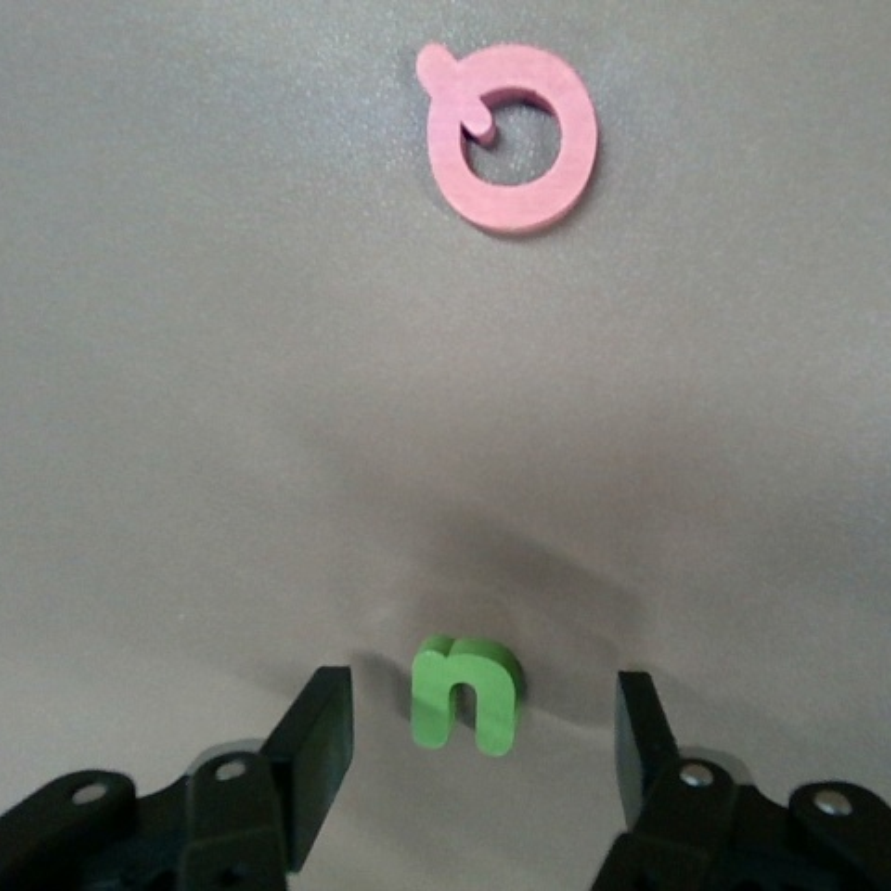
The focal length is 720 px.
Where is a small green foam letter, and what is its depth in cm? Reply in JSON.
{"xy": [450, 663], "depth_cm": 15.6}
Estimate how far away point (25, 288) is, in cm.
15.6
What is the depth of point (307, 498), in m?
0.160
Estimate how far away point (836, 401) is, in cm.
14.5
